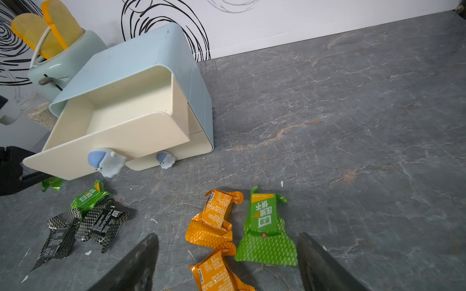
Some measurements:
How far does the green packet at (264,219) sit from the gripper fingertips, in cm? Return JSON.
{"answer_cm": 11.9}

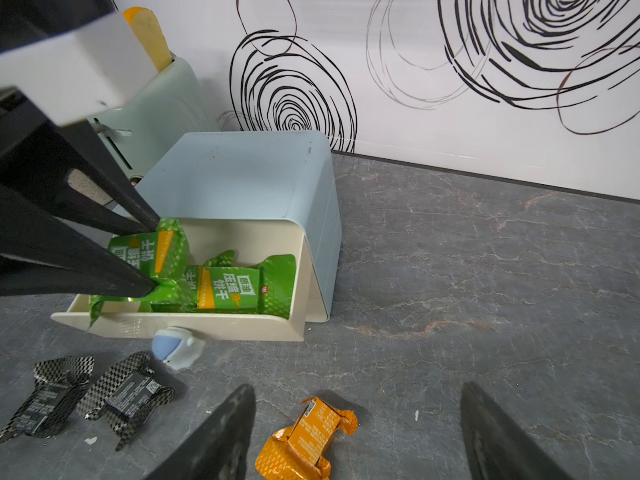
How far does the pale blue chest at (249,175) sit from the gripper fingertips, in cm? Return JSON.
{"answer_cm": 20.7}

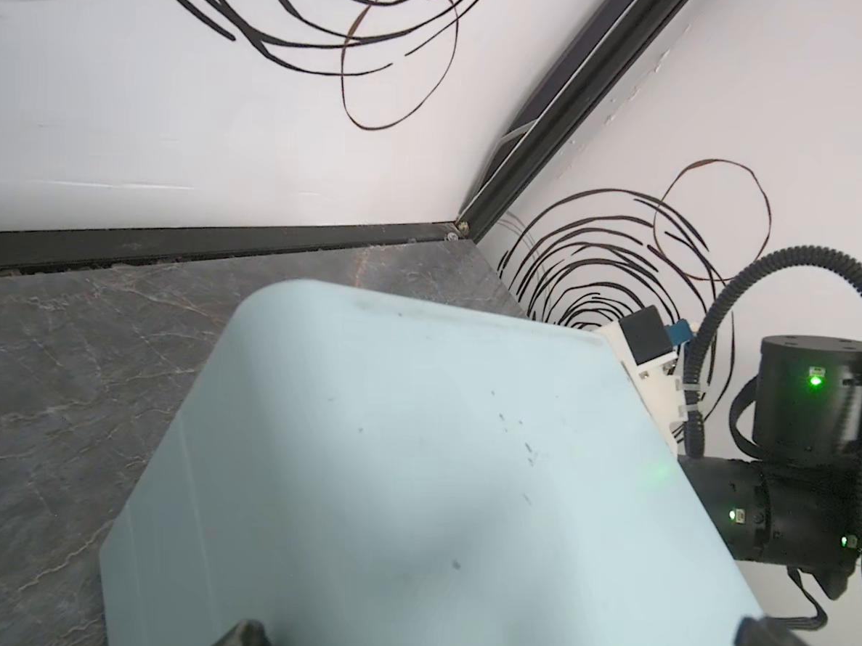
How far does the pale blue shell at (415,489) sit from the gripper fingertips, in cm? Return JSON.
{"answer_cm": 3.2}

